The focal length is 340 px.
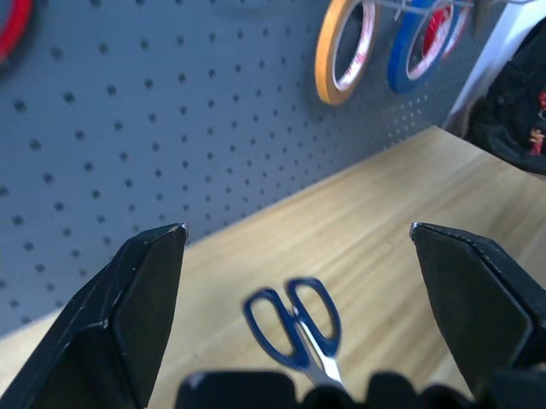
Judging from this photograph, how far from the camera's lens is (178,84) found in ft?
0.78

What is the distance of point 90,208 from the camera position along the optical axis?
25.1 centimetres

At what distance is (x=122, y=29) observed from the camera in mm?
194

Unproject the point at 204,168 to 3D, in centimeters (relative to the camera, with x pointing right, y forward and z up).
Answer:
(-6.2, 30.8, 3.5)

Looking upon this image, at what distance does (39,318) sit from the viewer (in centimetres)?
27.7

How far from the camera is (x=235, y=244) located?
36.6cm

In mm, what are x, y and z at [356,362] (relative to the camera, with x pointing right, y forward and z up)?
(73, 294, -137)

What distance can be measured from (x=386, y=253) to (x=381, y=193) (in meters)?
0.10

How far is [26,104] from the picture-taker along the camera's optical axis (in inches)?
7.30

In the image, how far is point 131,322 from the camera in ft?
0.22

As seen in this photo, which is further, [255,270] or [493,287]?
[255,270]

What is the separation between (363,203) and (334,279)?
13.4 cm

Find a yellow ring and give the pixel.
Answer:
[345, 50]

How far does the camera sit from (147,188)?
27.5cm

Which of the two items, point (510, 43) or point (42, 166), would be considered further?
point (510, 43)

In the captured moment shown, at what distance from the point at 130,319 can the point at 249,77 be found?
0.813 ft

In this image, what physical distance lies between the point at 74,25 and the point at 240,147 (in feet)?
0.55

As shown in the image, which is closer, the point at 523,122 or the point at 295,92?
the point at 295,92
